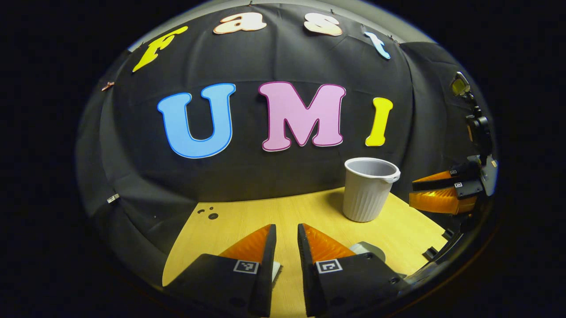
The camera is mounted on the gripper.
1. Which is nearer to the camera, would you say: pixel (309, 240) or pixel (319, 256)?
pixel (319, 256)
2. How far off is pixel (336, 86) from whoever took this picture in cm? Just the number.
36.7
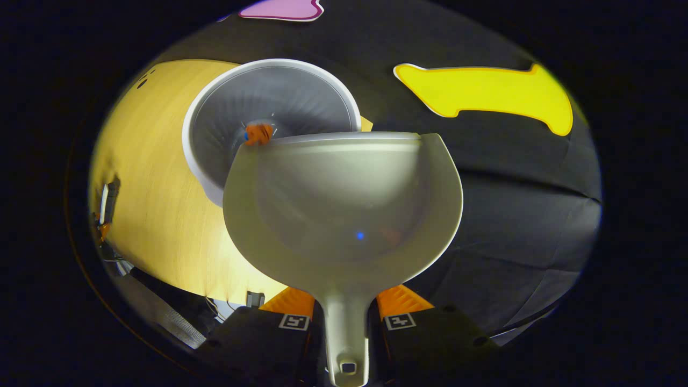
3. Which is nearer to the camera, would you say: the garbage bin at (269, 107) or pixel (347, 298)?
pixel (347, 298)
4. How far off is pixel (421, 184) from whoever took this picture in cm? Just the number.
15.9
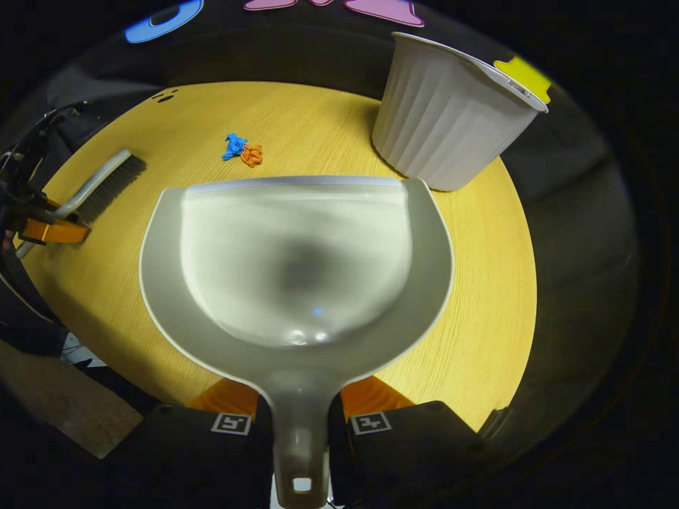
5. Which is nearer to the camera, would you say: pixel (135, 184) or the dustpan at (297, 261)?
dustpan at (297, 261)
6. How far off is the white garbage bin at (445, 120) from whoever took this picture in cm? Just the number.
19.4
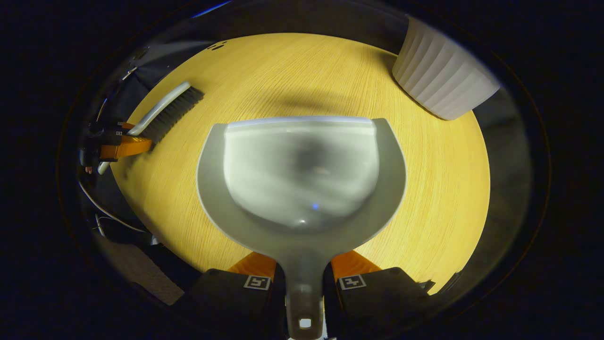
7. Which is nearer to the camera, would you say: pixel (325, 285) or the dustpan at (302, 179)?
pixel (325, 285)
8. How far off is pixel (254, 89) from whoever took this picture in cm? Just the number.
22.4
